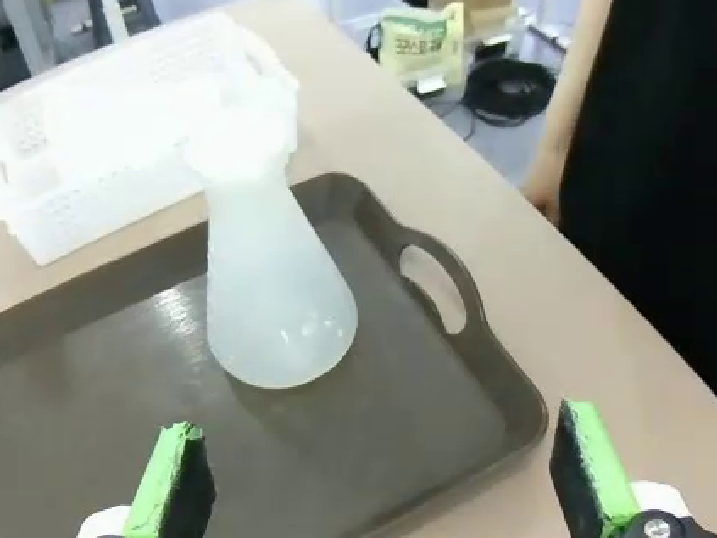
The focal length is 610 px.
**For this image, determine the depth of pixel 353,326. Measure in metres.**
0.42 metres or so.

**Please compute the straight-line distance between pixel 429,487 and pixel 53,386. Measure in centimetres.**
Straight line: 28 centimetres.

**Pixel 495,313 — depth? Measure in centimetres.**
It's about 44 centimetres away.

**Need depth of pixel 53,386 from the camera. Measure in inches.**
Estimated at 16 inches.

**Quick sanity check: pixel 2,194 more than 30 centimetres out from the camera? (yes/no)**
Yes.

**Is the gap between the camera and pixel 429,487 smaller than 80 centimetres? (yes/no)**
Yes.

